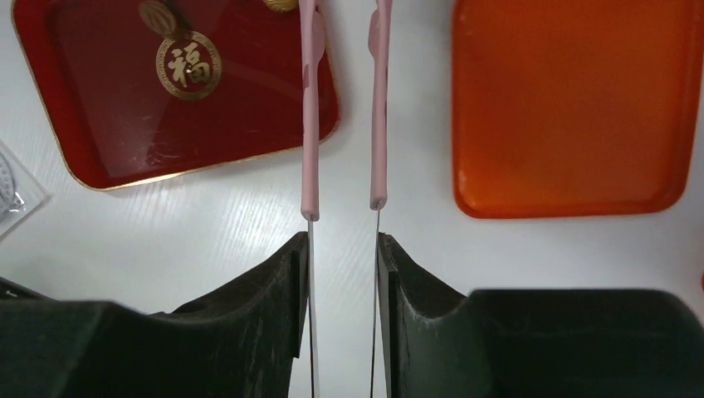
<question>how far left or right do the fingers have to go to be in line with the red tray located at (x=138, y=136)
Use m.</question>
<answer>left 0.186</answer>
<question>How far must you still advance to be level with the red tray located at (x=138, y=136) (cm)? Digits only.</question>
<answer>15.7</answer>
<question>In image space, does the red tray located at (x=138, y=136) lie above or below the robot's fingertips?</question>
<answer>above</answer>
